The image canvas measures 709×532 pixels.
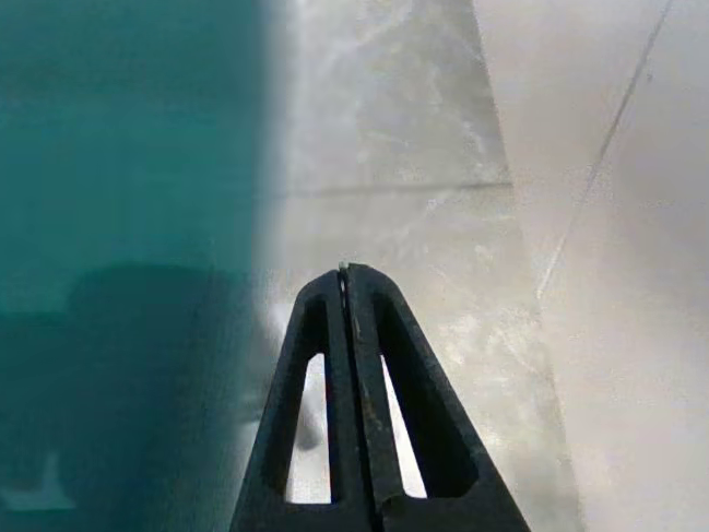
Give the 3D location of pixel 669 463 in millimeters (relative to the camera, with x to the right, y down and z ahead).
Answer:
(201, 128, 462)

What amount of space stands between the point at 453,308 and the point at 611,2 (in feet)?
1.31

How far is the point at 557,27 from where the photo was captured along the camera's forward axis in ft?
2.29

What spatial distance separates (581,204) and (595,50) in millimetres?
124

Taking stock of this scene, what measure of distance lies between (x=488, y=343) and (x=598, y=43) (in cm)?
37.0

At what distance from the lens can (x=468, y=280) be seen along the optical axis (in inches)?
35.11

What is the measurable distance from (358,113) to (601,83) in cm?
51.1

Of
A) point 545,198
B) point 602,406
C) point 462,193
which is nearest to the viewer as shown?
point 602,406

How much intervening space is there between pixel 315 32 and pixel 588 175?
0.67m

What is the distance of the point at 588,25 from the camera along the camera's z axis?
61.4 centimetres

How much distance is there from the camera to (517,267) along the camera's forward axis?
903 millimetres

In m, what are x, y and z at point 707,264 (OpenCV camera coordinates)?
(0.202, 0.000, 0.423)

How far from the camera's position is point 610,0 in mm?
567

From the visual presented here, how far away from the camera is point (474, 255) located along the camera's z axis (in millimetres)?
913

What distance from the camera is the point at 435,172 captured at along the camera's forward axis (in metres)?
0.99

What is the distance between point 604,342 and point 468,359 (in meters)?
0.27

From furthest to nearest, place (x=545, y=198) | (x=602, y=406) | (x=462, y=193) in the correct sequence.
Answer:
1. (x=462, y=193)
2. (x=545, y=198)
3. (x=602, y=406)

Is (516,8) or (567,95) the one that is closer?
(567,95)

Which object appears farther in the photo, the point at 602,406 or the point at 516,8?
the point at 516,8

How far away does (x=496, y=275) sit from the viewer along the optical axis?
89.5 centimetres

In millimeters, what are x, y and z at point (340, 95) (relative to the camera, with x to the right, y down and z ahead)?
(-26, -254, 1072)

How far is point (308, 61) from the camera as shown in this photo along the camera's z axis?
1.11m

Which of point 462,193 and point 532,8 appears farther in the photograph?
point 462,193
